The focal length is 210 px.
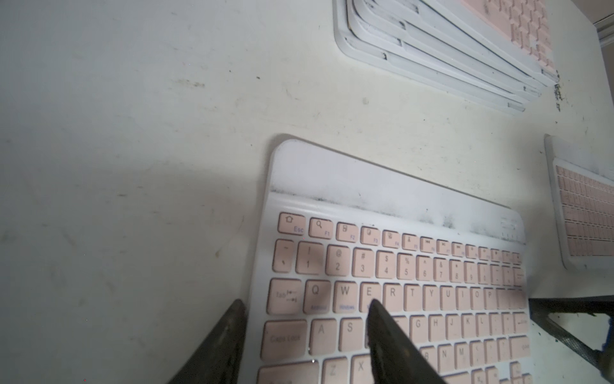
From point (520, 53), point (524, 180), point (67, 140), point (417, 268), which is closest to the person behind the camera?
point (67, 140)

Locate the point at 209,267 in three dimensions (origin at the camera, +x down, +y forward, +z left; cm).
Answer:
(3.1, 8.9, 4.0)

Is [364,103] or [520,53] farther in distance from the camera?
[520,53]

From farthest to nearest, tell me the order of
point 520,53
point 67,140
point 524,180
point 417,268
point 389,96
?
point 524,180
point 520,53
point 389,96
point 417,268
point 67,140

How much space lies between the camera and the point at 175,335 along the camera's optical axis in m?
0.08

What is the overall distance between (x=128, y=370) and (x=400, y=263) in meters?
0.13

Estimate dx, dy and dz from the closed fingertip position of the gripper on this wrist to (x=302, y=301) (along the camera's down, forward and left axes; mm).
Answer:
(-3, 1, 2)

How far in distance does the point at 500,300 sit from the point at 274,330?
0.17 metres

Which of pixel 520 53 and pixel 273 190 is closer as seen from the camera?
pixel 273 190

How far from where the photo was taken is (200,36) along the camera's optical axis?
0.10 m

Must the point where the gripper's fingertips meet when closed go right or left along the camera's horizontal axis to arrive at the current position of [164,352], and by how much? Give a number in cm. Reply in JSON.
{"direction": "left", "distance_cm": 5.3}

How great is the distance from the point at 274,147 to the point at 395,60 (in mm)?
112

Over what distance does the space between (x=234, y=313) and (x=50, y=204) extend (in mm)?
71

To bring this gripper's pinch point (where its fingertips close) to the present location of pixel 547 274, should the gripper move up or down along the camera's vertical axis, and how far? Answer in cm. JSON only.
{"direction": "down", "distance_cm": 3.0}

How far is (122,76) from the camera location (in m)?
0.09

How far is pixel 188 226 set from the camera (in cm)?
8.8

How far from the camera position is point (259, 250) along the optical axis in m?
0.09

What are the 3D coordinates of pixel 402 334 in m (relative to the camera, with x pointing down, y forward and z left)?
(0.047, 0.074, -0.033)

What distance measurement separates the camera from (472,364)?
0.14m

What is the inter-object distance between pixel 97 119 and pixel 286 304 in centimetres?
10.0

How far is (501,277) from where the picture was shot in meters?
0.17

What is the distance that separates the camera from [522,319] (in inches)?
6.71

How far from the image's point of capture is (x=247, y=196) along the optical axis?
100 millimetres

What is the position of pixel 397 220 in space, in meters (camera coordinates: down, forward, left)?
(0.018, 0.128, -0.055)

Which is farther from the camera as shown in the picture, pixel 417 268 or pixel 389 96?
pixel 389 96

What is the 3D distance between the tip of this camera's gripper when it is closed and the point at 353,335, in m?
0.03

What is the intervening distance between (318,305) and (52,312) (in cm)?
9.3
